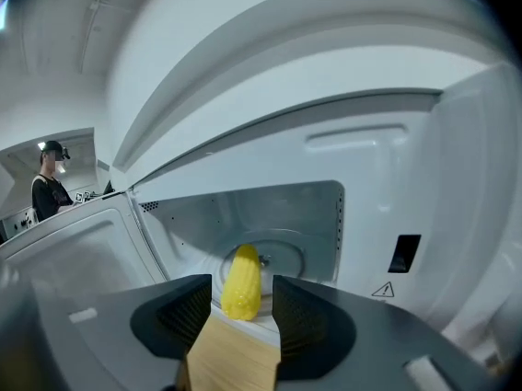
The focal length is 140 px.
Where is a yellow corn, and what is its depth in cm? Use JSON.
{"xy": [243, 283], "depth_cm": 17.1}
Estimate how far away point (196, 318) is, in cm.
7.2
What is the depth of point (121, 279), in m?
0.196
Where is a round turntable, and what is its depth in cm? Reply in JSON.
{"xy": [291, 247], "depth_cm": 29.8}
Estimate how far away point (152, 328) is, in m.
0.037
